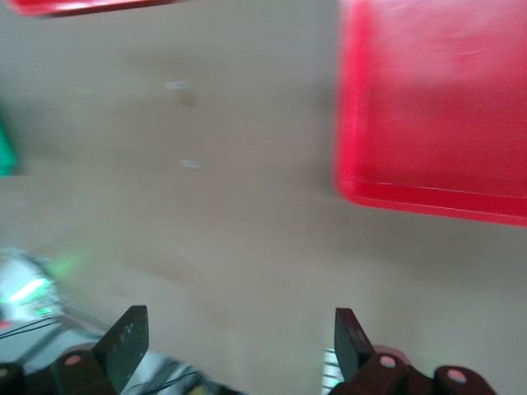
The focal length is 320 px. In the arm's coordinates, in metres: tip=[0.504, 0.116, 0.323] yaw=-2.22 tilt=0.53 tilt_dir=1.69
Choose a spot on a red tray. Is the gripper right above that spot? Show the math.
Red tray: pixel (428, 197)
Where the gripper would land: (346, 144)
Gap right in the image ≈ 0.111 m
Gap up in the image ≈ -0.060 m
Image right, in the arm's axes = (cos(yaw), sin(yaw)) = (cos(-2.22), sin(-2.22)) = (-0.605, -0.797)
Image up, in the arm's axes = (-sin(yaw), cos(yaw)) = (0.797, -0.605)
Move = gap right × image right + gap up × image up = 0.111 × (-0.605, -0.797) + (-0.060) × (0.797, -0.605) = (-0.115, -0.052) m
New position = tip + move = (0.504, 0.116) + (-0.115, -0.052) = (0.389, 0.064) m
Distance to move = √((-0.115)² + (-0.052)²) = 0.126 m
Lined up (within 0.02 m)? 0.126 ≥ 0.02, so no
